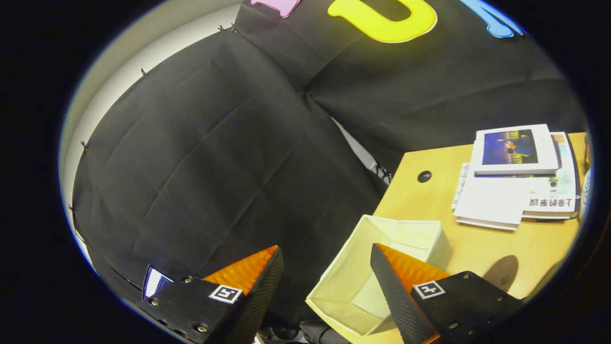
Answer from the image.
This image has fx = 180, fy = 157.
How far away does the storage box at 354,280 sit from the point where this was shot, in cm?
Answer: 35.6
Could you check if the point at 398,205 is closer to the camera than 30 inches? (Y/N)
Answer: Y
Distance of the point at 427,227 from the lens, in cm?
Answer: 26.5
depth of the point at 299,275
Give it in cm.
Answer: 89.7
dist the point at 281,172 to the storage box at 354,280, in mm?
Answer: 670
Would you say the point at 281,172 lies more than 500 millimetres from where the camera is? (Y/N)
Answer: Y
